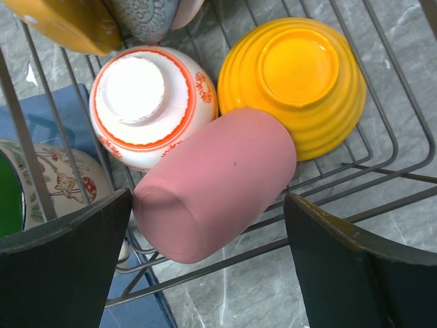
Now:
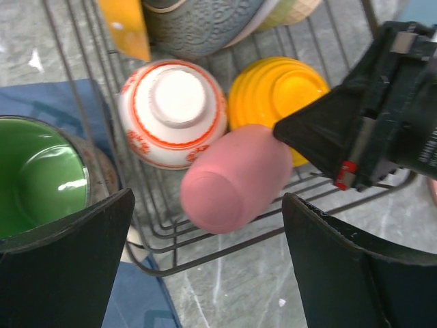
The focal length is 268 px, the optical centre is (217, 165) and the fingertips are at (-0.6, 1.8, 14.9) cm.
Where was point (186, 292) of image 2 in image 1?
[188, 310]
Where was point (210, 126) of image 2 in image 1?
[182, 118]
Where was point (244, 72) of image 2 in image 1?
[234, 47]
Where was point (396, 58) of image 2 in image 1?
out of view
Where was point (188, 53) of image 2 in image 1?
[149, 35]
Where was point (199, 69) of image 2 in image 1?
[165, 52]
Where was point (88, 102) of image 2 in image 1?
[76, 108]
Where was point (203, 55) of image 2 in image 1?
[162, 32]
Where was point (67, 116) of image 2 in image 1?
[57, 126]
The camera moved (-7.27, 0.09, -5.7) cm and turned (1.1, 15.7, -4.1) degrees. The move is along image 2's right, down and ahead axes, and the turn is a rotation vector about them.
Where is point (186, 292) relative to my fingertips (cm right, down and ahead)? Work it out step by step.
Same point in image 1: (188, 310)
Lens distortion: small
Corrected for the turn = (188, 310) rotated by (-1.1, -15.7, 4.1) degrees = (97, 323)
Disparity in x = 97 − 186 = -89 px
Pixels from centre = 97 − 217 = -120 px
Depth = (focal length × move right − pixels from centre × move ahead) ÷ disparity = (268 × (-7.27) − (-120) × (-5.7)) ÷ (-89) = (-1948.36 − 684) ÷ (-89) = -2632.36 ÷ (-89) = 29.6 cm
Right of the camera = (x − centre x) × depth ÷ focal length = (186 − 217) × 29.6 ÷ 268 = -3.4 cm
Down from the camera = (y − centre y) × depth ÷ focal length = (292 − 165) × 29.6 ÷ 268 = 14.0 cm
From the fingertips = (right, down, depth) − fingertips = (-3.4, 14.0, 29.6) − (-0.6, 1.8, 14.9) = (-2.8, 12.2, 14.7) cm
Between the fingers? no
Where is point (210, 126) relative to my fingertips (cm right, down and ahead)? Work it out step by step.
Same point in image 1: (182, 118)
Lens distortion: small
Corrected for the turn = (182, 118) rotated by (-1.1, -15.7, 4.1) degrees = (106, 115)
Disparity in x = 106 − 210 = -104 px
Pixels from centre = 106 − 217 = -111 px
Depth = (focal length × move right − pixels from centre × move ahead) ÷ disparity = (268 × (-7.27) − (-111) × (-5.7)) ÷ (-104) = (-1948.36 − 632.7) ÷ (-104) = -2581.06 ÷ (-104) = 24.8 cm
Right of the camera = (x − centre x) × depth ÷ focal length = (210 − 217) × 24.8 ÷ 268 = -0.6 cm
Down from the camera = (y − centre y) × depth ÷ focal length = (126 − 165) × 24.8 ÷ 268 = -3.6 cm
From the fingertips = (right, down, depth) − fingertips = (-0.6, -3.6, 24.8) − (-0.6, 1.8, 14.9) = (0.0, -5.4, 9.9) cm
Between the fingers? no
